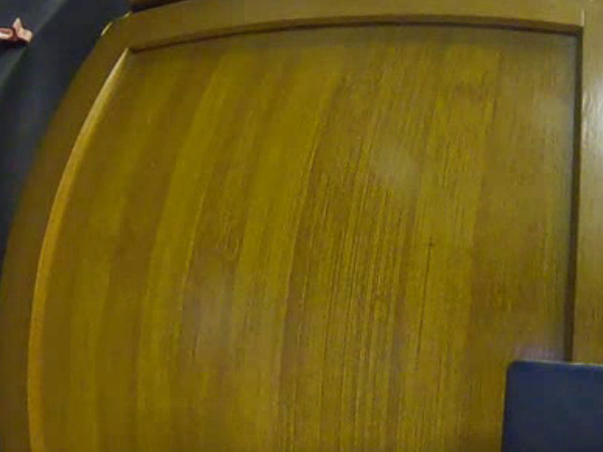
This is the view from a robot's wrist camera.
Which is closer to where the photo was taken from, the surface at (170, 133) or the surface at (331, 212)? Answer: The surface at (331, 212) is the nearer one.
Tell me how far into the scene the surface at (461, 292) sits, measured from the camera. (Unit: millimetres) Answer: The camera is 155 millimeters from the surface at (461, 292).
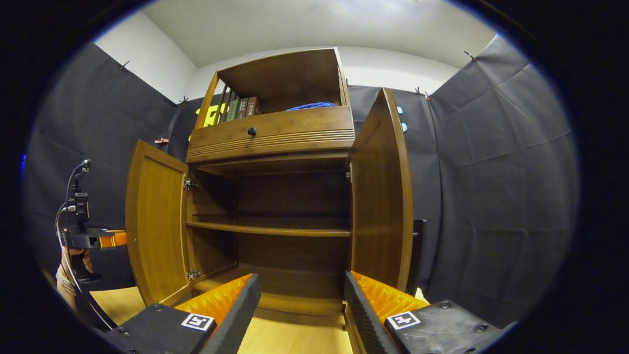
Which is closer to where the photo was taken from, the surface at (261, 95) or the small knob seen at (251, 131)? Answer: The small knob seen at (251, 131) is the nearer one.
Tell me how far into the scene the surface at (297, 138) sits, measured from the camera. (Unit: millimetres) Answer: The camera is 498 millimeters from the surface at (297, 138).
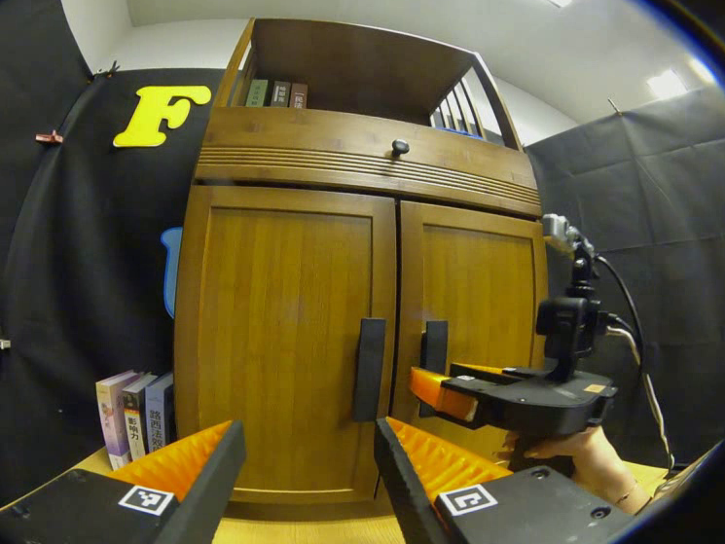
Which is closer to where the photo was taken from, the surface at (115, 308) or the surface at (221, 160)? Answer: The surface at (221, 160) is the nearer one.
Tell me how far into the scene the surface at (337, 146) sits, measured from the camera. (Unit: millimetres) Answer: The camera is 427 millimeters from the surface at (337, 146).
